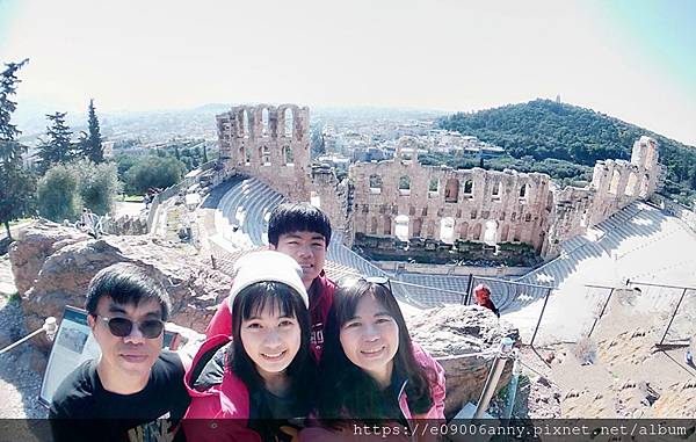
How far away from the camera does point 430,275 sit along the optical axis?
2109cm

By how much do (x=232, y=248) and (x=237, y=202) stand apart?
704cm

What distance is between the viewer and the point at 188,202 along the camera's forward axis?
19312 mm

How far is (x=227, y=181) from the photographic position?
24.2 meters

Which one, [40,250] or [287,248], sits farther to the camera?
[40,250]

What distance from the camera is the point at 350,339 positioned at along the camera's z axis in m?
2.65

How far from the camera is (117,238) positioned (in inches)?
335

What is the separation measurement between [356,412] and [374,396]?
15 centimetres

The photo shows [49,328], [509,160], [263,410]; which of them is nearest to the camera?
[263,410]

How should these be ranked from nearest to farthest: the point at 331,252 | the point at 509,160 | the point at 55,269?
1. the point at 55,269
2. the point at 331,252
3. the point at 509,160

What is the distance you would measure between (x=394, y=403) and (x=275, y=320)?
3.35ft

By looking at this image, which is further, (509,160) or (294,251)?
(509,160)

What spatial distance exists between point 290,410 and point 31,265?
29.5ft

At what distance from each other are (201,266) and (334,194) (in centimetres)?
1542

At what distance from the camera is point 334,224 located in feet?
77.6

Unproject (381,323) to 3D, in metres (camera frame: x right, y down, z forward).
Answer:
(0.21, 0.65, 2.65)

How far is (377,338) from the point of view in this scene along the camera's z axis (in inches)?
103

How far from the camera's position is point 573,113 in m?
79.3

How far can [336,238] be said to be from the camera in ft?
75.1

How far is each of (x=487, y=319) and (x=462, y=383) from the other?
1012 millimetres

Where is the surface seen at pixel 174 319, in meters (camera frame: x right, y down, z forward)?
(-2.98, 1.69, 7.11)

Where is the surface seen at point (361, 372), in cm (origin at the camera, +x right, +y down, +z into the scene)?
(9, 100, 273)

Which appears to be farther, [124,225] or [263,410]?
[124,225]
